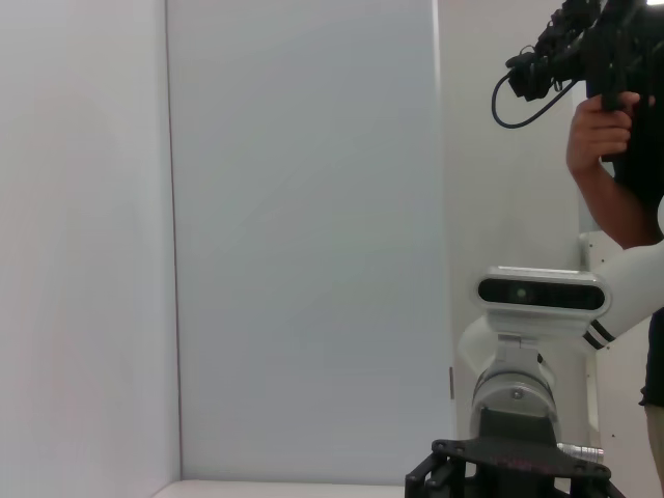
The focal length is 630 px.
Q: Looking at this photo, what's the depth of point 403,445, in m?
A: 0.860 metres.
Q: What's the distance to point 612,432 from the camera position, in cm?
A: 153.8 centimetres.
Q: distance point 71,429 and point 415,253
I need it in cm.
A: 46.8 centimetres.
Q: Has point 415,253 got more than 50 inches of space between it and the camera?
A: Nope.
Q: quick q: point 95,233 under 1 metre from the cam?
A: Yep.
